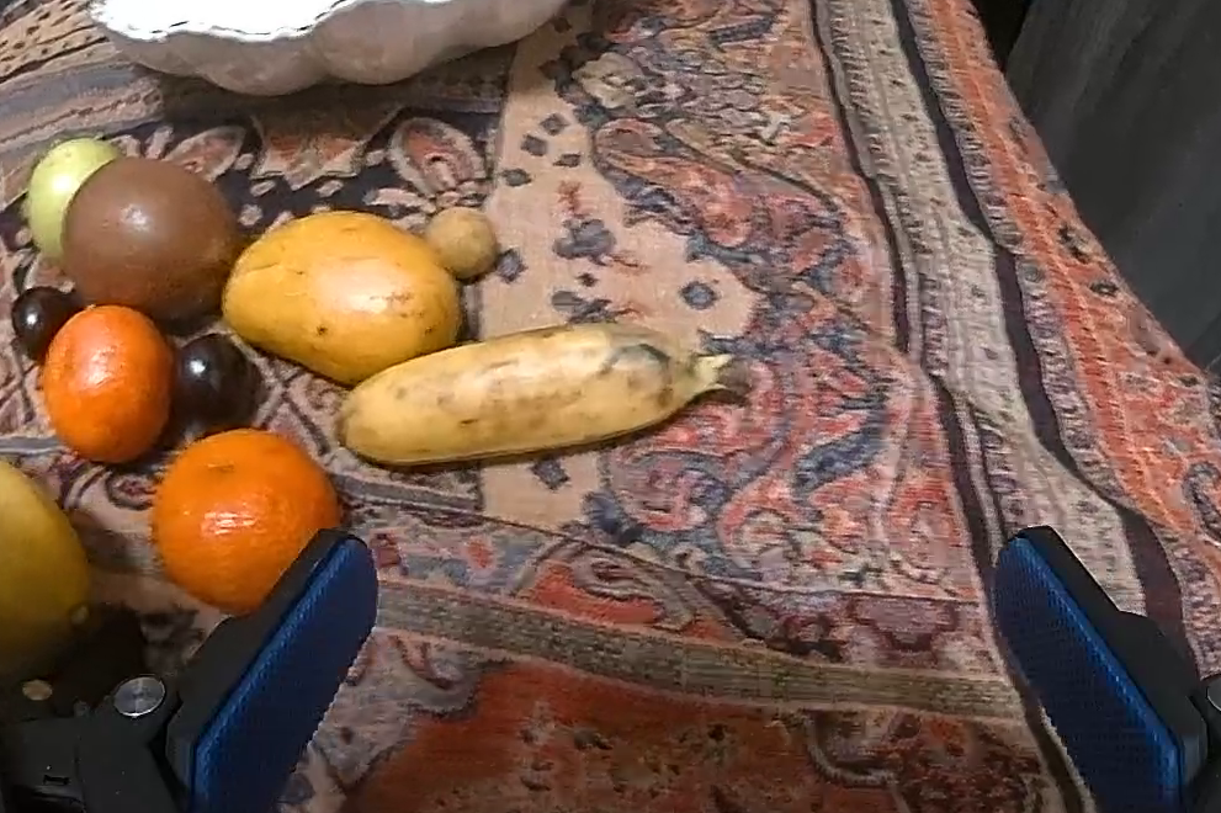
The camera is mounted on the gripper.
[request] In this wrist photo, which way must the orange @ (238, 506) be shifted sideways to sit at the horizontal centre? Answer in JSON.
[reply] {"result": "right"}
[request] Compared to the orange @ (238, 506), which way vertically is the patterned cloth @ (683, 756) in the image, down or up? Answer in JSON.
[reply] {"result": "down"}
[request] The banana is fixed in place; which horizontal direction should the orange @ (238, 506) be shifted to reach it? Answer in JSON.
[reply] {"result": "right"}
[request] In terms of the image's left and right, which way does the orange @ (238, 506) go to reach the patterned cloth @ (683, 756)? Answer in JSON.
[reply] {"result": "right"}
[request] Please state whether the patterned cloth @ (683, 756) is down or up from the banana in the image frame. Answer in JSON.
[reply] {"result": "down"}
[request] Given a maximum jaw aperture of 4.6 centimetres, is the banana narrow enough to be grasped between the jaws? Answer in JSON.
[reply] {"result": true}
